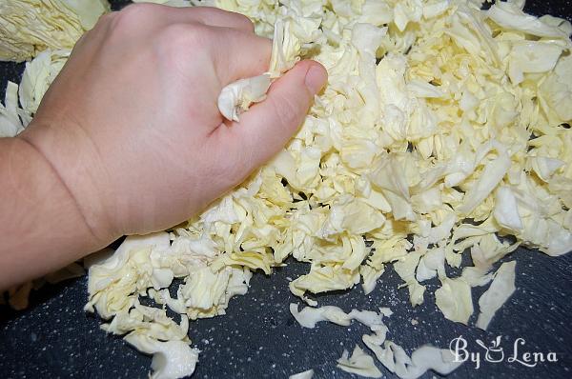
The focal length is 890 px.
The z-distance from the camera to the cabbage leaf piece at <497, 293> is 40.4cm.
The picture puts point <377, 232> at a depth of 40.7cm.
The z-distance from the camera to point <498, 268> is 41.1cm.
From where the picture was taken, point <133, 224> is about 38.2cm away.
